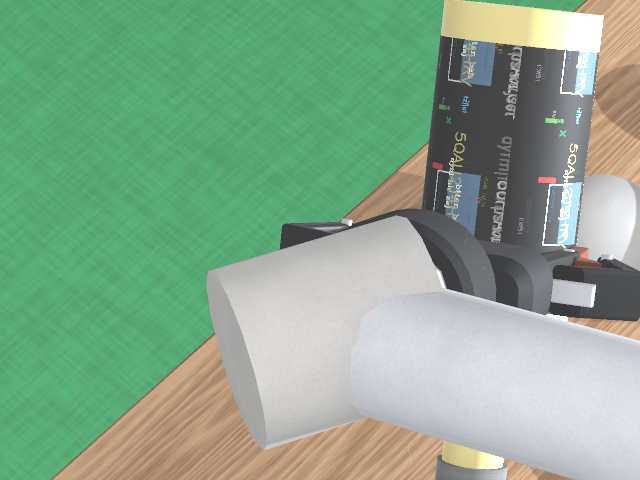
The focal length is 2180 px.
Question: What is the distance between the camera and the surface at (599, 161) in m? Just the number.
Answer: 1.248

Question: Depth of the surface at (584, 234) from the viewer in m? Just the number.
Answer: 1.149

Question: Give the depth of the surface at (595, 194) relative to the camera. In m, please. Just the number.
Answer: 1.155

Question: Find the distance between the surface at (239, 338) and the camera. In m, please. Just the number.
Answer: 0.645

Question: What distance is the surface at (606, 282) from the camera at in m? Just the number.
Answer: 0.816

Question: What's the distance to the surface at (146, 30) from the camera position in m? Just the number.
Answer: 2.315

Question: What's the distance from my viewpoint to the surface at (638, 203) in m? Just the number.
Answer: 1.155

